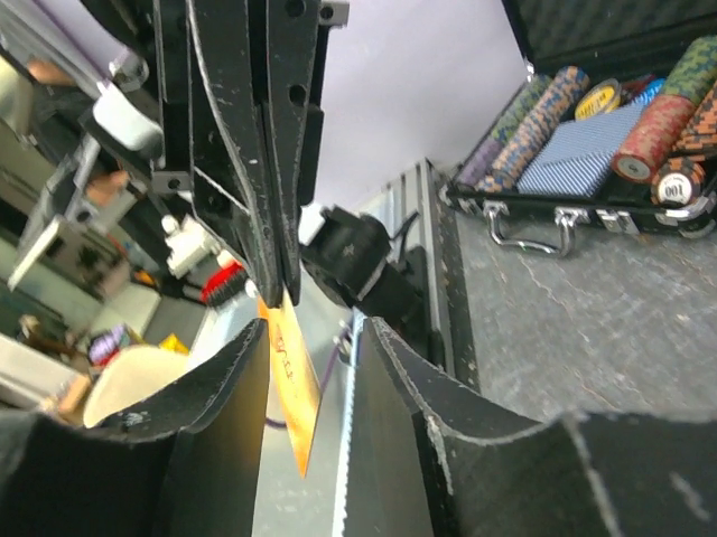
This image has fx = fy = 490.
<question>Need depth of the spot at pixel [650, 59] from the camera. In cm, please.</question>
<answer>50.8</answer>
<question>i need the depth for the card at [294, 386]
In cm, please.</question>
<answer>17.4</answer>
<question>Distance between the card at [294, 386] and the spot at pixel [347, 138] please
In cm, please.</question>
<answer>64.7</answer>
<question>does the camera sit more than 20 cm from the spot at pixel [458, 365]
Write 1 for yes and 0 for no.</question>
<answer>1</answer>
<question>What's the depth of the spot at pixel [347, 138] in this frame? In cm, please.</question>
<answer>77.0</answer>
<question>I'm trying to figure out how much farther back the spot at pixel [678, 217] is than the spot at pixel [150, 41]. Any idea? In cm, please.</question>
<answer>9.6</answer>
